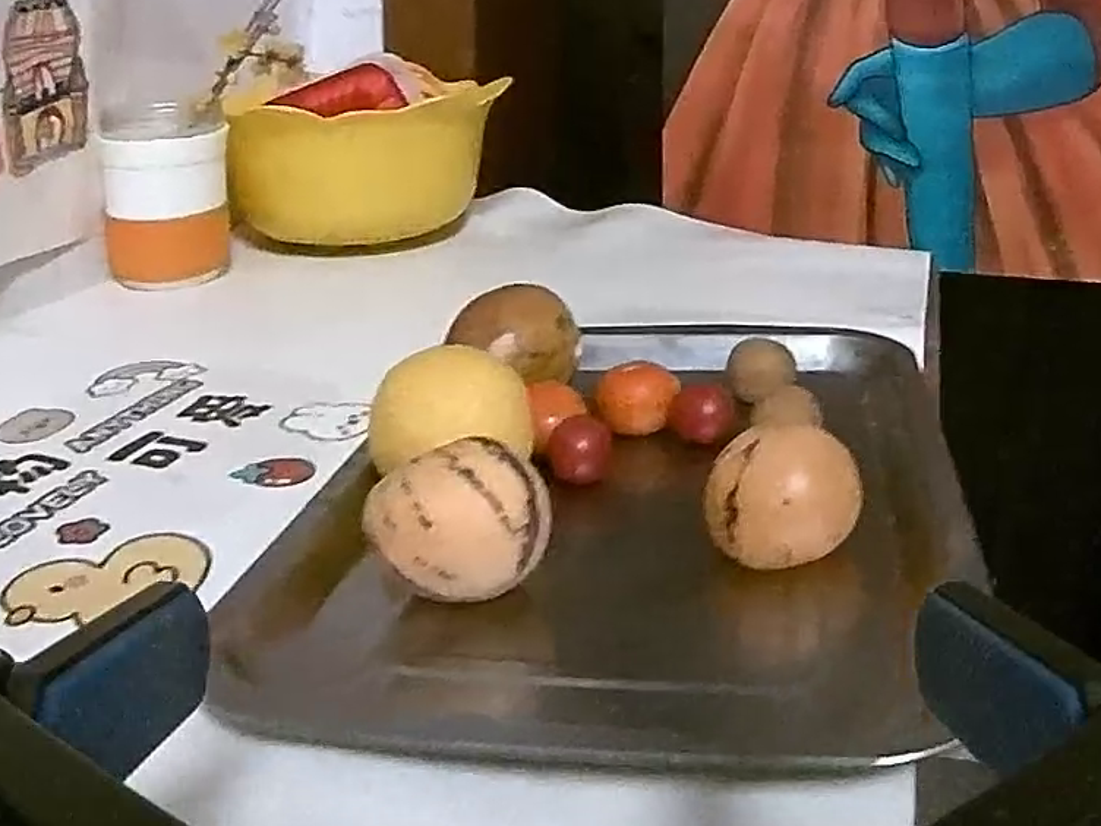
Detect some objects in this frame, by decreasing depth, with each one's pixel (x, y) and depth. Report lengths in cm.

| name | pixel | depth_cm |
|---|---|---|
| yellow plastic basket | [299, 177] | 67.3 |
| orange and white jar | [163, 166] | 61.3 |
| brown round fruit | [757, 368] | 43.9 |
| brown round fruit | [530, 328] | 42.8 |
| brown round fruit | [634, 399] | 41.4 |
| brown round fruit | [702, 415] | 40.4 |
| small orange fruit | [549, 403] | 40.2 |
| brown round fruit | [789, 404] | 38.4 |
| brown round fruit | [579, 451] | 37.8 |
| yellow round fruit | [435, 397] | 35.0 |
| brown round fruit | [788, 495] | 30.7 |
| brown round fruit | [469, 520] | 29.0 |
| metal tray | [636, 645] | 28.5 |

